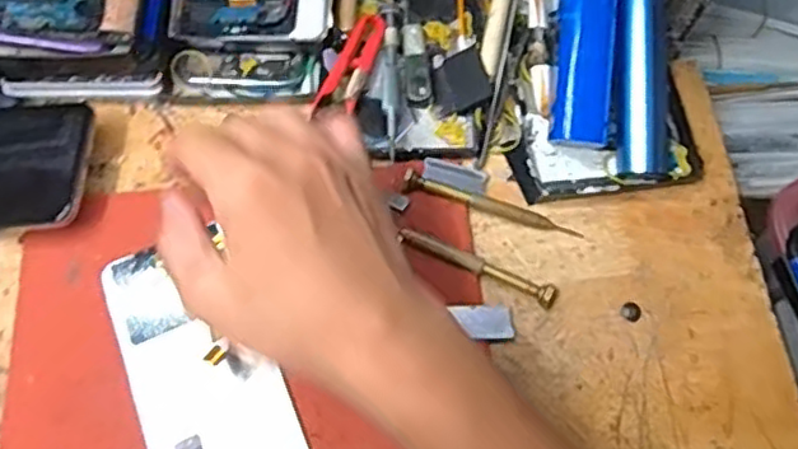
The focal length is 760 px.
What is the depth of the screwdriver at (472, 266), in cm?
44.2
